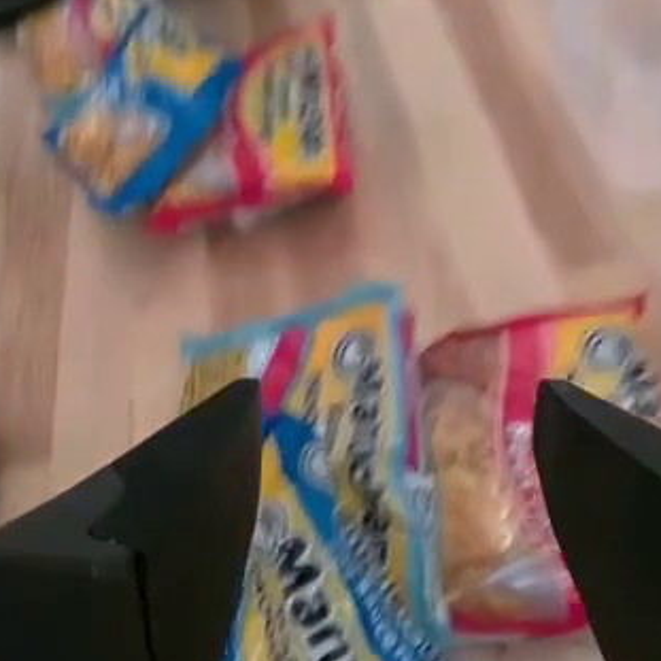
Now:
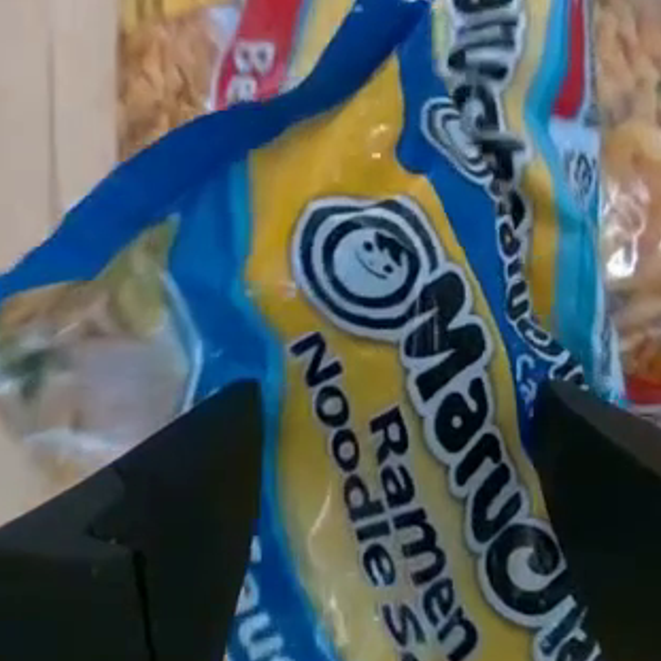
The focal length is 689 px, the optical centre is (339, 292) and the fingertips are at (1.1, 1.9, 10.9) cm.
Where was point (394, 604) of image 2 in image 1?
out of view
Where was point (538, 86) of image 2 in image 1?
[393, 456]
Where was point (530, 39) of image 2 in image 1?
[387, 435]
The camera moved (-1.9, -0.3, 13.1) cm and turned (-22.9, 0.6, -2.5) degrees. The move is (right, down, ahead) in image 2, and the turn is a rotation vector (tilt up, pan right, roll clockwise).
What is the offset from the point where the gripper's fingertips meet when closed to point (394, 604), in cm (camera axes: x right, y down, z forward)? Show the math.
Same point in image 1: out of view, so can't triangulate
Estimated depth ≈ 10.8 cm
Right of the camera = (x − centre x) × depth ÷ focal length = (394 − 339) × 10.8 ÷ 689 = 0.9 cm
Down from the camera = (y − centre y) × depth ÷ focal length = (604 − 292) × 10.8 ÷ 689 = 4.9 cm
From the fingertips = (right, down, depth) − fingertips = (0.9, 4.9, 10.8) − (1.1, 1.9, 10.9) = (-0.2, 3.0, -0.1) cm
If I closed now, would that point be between the fingertips? no
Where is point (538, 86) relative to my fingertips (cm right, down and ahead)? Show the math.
Same point in image 1: (393, 456)
Lens distortion: small
With the camera's turn undone = (393, 456) rotated by (22.9, -0.6, 2.5) degrees = (384, 179)
Parallax in x = 384 − 538 = -154 px
Pixels from centre = 384 − 339 = 45 px
Depth = (focal length × move right − pixels from centre × move ahead) ÷ parallax = (689 × (-1.9) − 45 × 13.1) ÷ (-154) = (-1309.1 − 589.5) ÷ (-154) = -1898.6 ÷ (-154) = 12.3 cm
Right of the camera = (x − centre x) × depth ÷ focal length = (538 − 339) × 12.3 ÷ 689 = 3.6 cm
Down from the camera = (y − centre y) × depth ÷ focal length = (86 − 292) × 12.3 ÷ 689 = -3.7 cm
From the fingertips = (right, down, depth) − fingertips = (3.6, -3.7, 12.3) − (1.1, 1.9, 10.9) = (2.5, -5.6, 1.4) cm
If I closed now, would that point be between the fingertips? no
